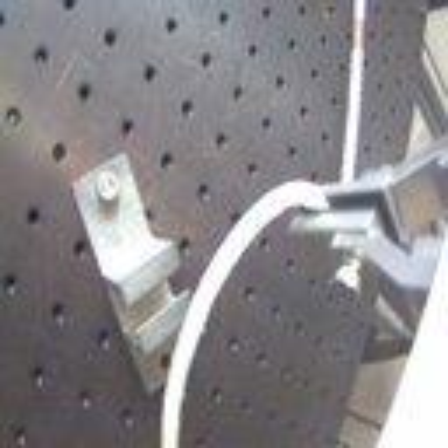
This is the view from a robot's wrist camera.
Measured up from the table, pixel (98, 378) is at 0.000 metres.
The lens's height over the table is 0.169 metres.
